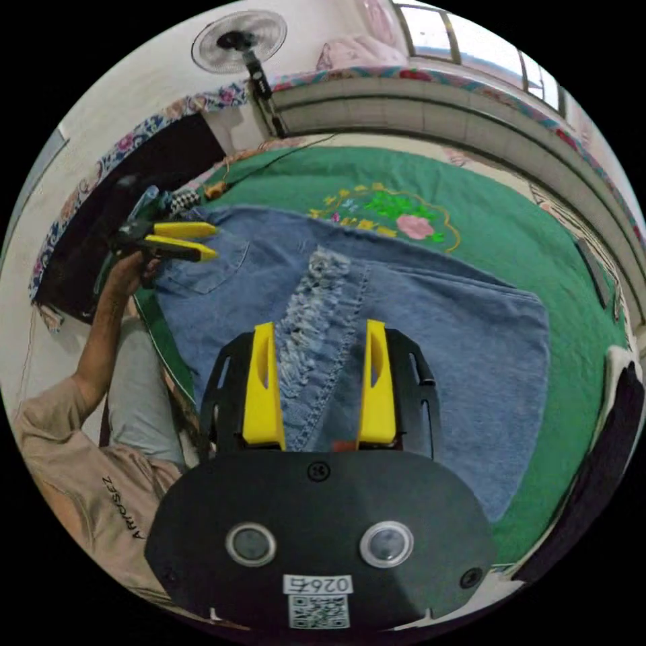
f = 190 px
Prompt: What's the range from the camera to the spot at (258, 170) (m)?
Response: About 0.563 m from the camera.

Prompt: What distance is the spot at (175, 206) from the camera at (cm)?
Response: Close to 48.6 cm.

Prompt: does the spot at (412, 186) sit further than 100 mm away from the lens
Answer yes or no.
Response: yes

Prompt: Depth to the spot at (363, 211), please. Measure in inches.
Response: 13.6 in or so.

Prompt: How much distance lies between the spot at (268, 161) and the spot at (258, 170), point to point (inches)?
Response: Best guess: 2.5 in.

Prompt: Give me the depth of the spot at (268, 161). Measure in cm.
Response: Depth: 56.4 cm.

